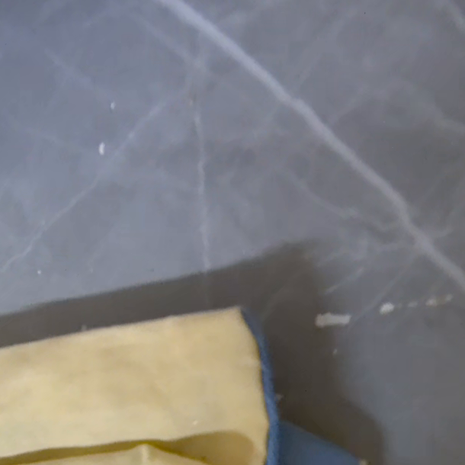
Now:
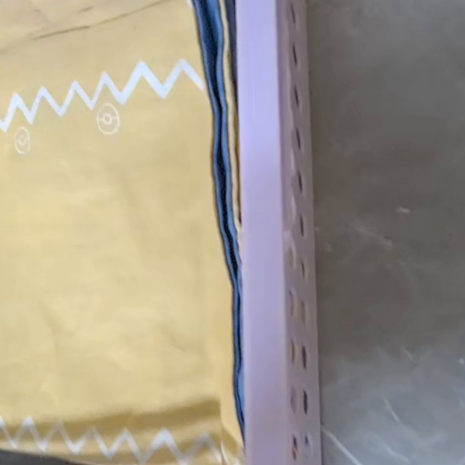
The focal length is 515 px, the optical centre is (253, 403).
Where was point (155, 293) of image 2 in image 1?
out of view
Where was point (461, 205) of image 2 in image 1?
out of view
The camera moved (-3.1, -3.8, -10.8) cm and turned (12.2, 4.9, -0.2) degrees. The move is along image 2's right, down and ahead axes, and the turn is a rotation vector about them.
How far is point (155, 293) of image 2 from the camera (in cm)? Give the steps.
Match in image 1: out of view, so can't triangulate
Depth ≈ 21.0 cm
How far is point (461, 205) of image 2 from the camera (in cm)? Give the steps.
Match in image 1: out of view, so can't triangulate
Depth ≈ 19.1 cm
